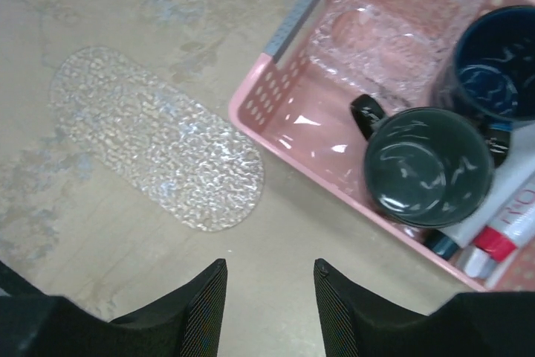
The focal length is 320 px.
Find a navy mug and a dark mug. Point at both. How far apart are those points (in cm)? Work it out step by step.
Navy mug: pixel (511, 77), depth ≈ 28.4 cm
Dark mug: pixel (428, 160), depth ≈ 25.8 cm
Gap across the image ≈ 11.6 cm
Depth gap = 28.4 − 25.8 = 2.6 cm
Straight-line distance = √(gap across the image² + depth gap²) = √(11.6² + 2.6²) = 11.9 cm
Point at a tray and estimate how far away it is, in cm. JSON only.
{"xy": [301, 85], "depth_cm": 34.4}
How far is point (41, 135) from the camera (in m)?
0.39
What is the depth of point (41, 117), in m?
0.39
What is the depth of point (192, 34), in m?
0.37
